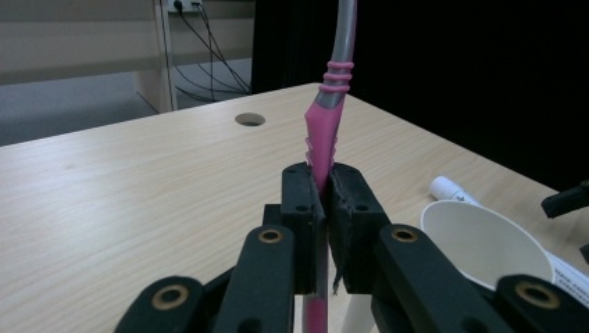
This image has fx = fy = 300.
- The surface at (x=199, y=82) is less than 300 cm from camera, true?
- yes
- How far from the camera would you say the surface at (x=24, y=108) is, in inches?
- 68.3 in
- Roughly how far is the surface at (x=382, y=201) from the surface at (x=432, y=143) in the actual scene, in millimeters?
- 202 mm
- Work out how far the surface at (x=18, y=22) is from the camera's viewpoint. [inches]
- 46.1 in
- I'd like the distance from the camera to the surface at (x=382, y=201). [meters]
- 0.364 m
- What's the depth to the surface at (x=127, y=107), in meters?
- 1.916 m
